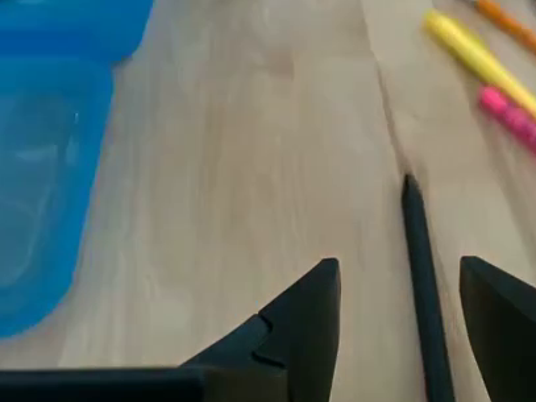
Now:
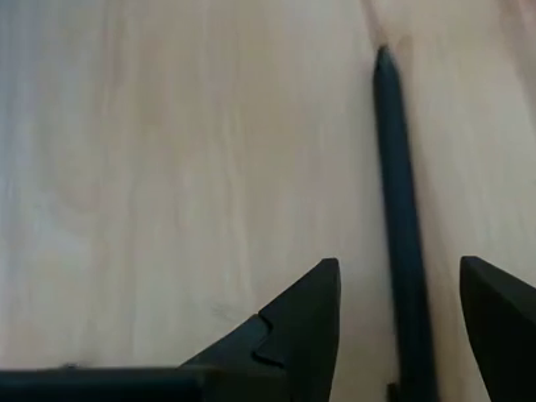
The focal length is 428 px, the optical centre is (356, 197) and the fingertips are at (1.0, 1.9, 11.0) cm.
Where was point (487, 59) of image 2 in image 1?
[483, 186]
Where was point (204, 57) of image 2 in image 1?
[278, 174]
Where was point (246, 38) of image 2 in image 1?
[308, 163]
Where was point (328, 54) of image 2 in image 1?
[368, 178]
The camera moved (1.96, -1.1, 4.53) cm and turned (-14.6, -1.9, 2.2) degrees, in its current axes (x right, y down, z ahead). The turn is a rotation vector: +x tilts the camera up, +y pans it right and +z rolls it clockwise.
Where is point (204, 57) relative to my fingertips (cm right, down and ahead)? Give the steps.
Same point in image 1: (278, 174)
Lens distortion: small
Without the rotation = (278, 174) rotated by (14.6, 1.9, -2.2) degrees = (286, 64)
Disparity in x = 286 − 204 = 82 px
Pixels from centre = 286 − 356 = -70 px
Depth = (focal length × move right − pixels from centre × move ahead) / disparity = (428 × 1.96 − (-70) × 4.53) / 82 = (838.88 − (-317.1)) / 82 = 1155.98 / 82 = 14.1 cm
Right of the camera = (x − centre x) × depth / focal length = (204 − 356) × 14.1 / 428 = -5.0 cm
Down from the camera = (y − centre y) × depth / focal length = (57 − 197) × 14.1 / 428 = -4.6 cm
From the fingertips = (right, down, depth) − fingertips = (-5.0, -4.6, 14.1) − (1.0, 1.9, 11.0) = (-6.0, -6.5, 3.1) cm
Is that point where the fingertips would close? no
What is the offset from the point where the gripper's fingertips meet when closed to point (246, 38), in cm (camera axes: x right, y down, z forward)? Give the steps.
Same point in image 1: (308, 163)
Lens distortion: small
Without the rotation = (308, 163) rotated by (14.6, 1.9, -2.2) degrees = (317, 51)
Disparity in x = 317 − 246 = 71 px
Pixels from centre = 317 − 356 = -39 px
Depth = (focal length × move right − pixels from centre × move ahead) / disparity = (428 × 1.96 − (-39) × 4.53) / 71 = (838.88 − (-176.67)) / 71 = 1015.55 / 71 = 14.3 cm
Right of the camera = (x − centre x) × depth / focal length = (246 − 356) × 14.3 / 428 = -3.7 cm
Down from the camera = (y − centre y) × depth / focal length = (38 − 197) × 14.3 / 428 = -5.3 cm
From the fingertips = (right, down, depth) − fingertips = (-3.7, -5.3, 14.3) − (1.0, 1.9, 11.0) = (-4.7, -7.2, 3.3) cm
Is that point where the fingertips would close? no
